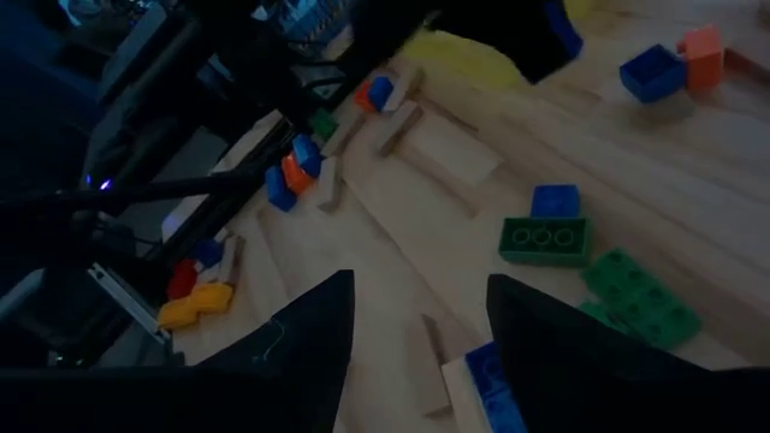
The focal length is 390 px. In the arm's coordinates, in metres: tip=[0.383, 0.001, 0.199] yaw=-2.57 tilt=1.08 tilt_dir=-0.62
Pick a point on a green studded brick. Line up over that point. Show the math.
Green studded brick: pixel (544, 241)
Going straight down, the gripper lands at: (589, 399)
Error right in the picture ≈ 0.000 m
Error up in the picture ≈ 0.112 m
Picture right, in the arm's axes = (cos(yaw), sin(yaw)) = (cos(-2.57), sin(-2.57)) = (-0.841, -0.541)
Picture up, in the arm's axes = (-sin(yaw), cos(yaw)) = (0.541, -0.841)
Move = error right · picture right + error up · picture up = 0.000 · (-0.841, -0.541) + 0.112 · (0.541, -0.841) = (0.061, -0.094) m
New position = tip + move = (0.383, 0.001) + (0.061, -0.094) = (0.444, -0.093) m
Distance to move = √(0.061² + (-0.094)²) = 0.112 m
Already lined up (within 0.02 m)? 0.112 ≥ 0.02, so no
